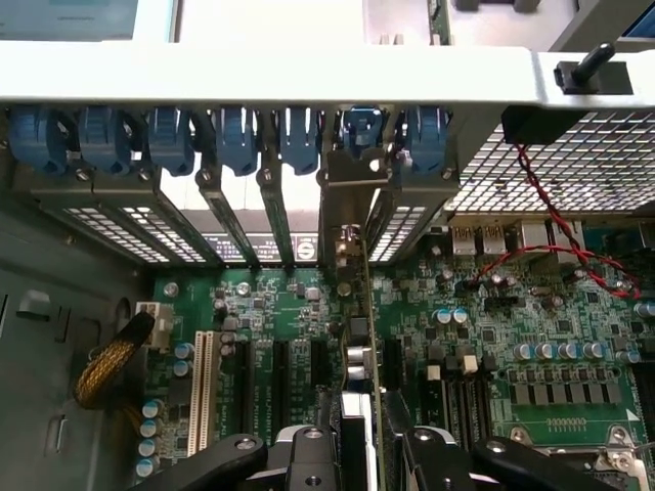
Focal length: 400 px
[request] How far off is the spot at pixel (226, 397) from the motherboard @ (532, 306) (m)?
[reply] The segment joining the motherboard @ (532, 306) and the spot at pixel (226, 397) has a length of 0.183 metres.
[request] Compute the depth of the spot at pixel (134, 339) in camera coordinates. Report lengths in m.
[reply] The distance between the camera and the spot at pixel (134, 339) comes out to 0.166 metres.
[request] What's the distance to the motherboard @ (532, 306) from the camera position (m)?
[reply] The photo places the motherboard @ (532, 306) at a depth of 0.237 metres.
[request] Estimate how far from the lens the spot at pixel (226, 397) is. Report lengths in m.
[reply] In camera coordinates, the spot at pixel (226, 397) has a depth of 0.217 metres.
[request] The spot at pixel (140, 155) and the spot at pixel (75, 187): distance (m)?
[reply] The Euclidean distance from the spot at pixel (140, 155) to the spot at pixel (75, 187) measures 0.023 metres.
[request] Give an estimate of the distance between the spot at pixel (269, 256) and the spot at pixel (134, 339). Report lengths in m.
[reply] Straight-line distance, the spot at pixel (269, 256) to the spot at pixel (134, 339): 0.088 metres.
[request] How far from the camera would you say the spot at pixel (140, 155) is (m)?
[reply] From where the picture was taken, the spot at pixel (140, 155) is about 0.134 metres away.
